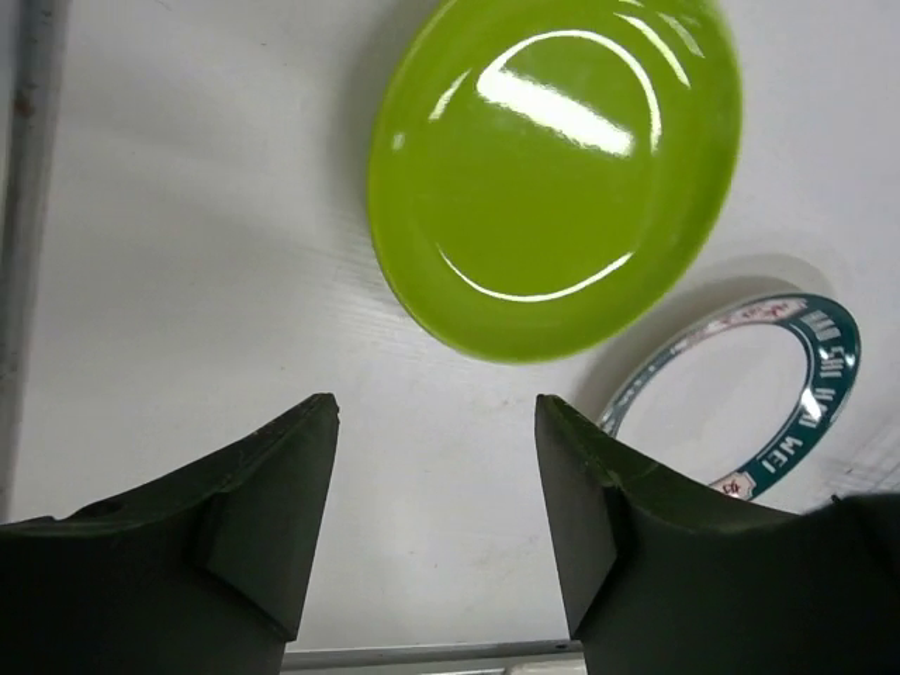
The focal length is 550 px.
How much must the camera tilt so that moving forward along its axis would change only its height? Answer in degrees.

36

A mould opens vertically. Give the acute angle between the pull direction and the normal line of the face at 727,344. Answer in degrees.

7

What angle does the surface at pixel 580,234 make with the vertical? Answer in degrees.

89

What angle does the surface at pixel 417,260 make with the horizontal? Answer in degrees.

22

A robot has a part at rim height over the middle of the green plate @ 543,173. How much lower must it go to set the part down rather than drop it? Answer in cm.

1.3

